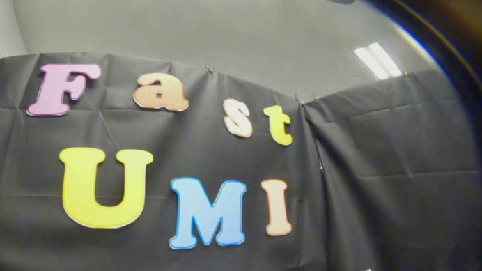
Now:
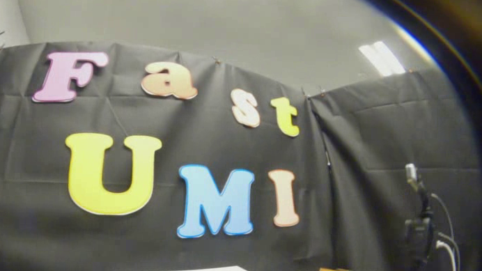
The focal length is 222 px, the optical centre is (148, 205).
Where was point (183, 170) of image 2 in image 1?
[175, 183]
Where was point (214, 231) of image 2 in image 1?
[206, 242]
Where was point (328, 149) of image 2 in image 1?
[321, 157]
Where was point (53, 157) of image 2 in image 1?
[48, 171]
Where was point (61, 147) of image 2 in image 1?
[55, 161]
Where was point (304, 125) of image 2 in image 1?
[297, 133]
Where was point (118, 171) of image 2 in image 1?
[111, 184]
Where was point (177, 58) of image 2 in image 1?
[170, 68]
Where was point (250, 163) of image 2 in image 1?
[242, 173]
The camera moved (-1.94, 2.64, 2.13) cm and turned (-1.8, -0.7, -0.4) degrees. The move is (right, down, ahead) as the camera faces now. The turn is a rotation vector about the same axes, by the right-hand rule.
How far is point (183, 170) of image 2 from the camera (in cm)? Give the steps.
Match in image 1: (175, 183)
Lens distortion: too large to triangulate
Depth ≈ 87.1 cm
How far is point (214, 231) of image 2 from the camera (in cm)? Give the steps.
Match in image 1: (206, 242)
Lens distortion: too large to triangulate
Depth ≈ 89.6 cm
